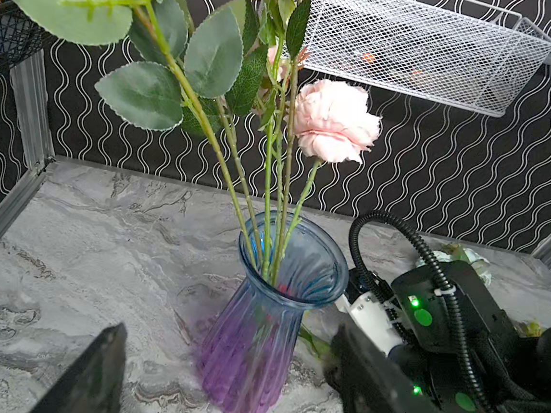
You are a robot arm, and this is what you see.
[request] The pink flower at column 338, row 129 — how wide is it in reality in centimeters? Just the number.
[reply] 7.0
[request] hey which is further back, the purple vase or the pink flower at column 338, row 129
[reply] purple vase
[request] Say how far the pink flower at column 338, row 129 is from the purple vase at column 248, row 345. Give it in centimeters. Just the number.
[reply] 21.0
